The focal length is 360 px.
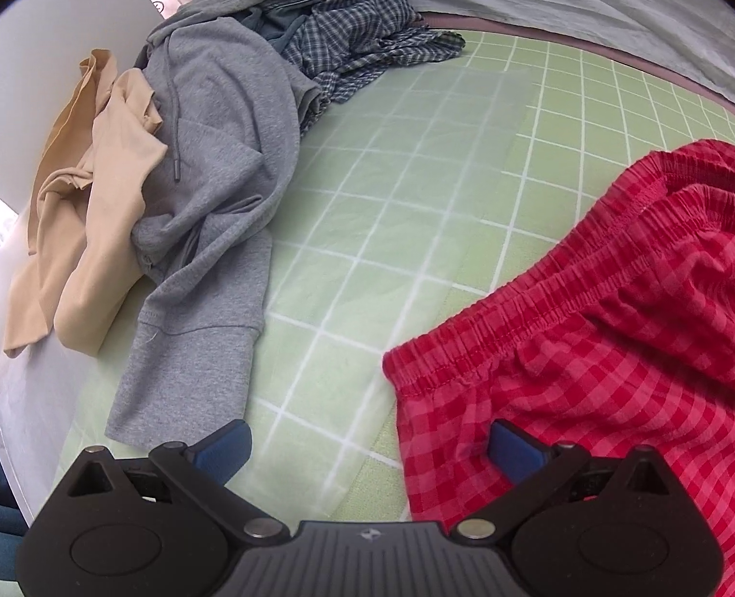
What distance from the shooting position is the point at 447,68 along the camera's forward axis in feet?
0.976

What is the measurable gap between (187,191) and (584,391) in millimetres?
273

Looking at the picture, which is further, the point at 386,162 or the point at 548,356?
the point at 386,162

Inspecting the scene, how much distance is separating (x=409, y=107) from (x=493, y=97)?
0.073m

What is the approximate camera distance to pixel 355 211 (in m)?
0.228

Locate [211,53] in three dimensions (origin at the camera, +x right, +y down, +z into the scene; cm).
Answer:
(-13.4, -21.9, 23.9)

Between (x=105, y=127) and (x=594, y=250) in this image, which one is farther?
(x=105, y=127)

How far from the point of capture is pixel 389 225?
0.706ft

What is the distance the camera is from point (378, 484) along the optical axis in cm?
14.8

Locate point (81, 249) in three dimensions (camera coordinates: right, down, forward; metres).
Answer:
(-0.248, -0.051, 0.240)

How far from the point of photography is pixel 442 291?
187 millimetres

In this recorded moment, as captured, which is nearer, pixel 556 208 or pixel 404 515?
pixel 404 515

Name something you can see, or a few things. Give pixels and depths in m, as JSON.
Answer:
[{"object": "grey hoodie", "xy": [215, 189], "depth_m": 0.210}, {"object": "green grid mat", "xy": [418, 189], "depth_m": 0.225}, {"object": "blue plaid shirt", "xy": [360, 44], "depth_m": 0.317}, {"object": "beige garment", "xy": [95, 218], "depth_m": 0.202}]

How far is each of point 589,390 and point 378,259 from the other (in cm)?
13.1

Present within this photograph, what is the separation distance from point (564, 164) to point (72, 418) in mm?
417

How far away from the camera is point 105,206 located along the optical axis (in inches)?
7.86

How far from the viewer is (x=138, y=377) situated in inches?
7.08

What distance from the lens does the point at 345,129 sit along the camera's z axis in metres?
0.276
